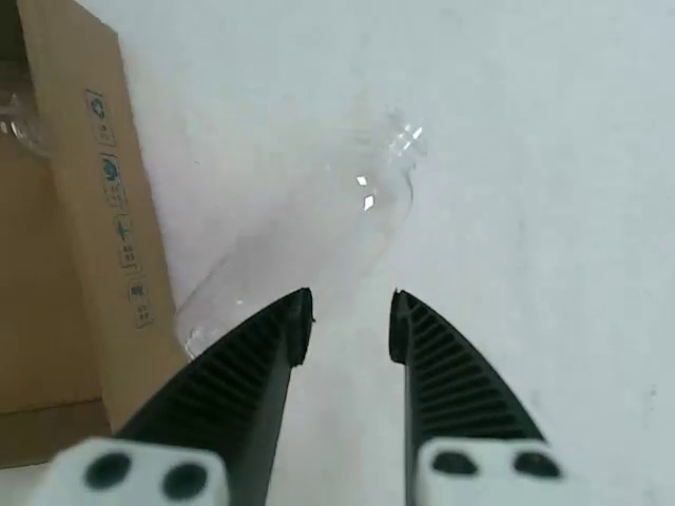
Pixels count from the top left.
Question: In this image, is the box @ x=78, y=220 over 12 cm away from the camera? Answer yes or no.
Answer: Yes.

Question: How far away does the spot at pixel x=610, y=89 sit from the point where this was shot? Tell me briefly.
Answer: 19.8 cm.

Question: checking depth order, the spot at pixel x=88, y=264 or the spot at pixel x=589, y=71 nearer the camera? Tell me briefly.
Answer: Should be the spot at pixel x=88, y=264.

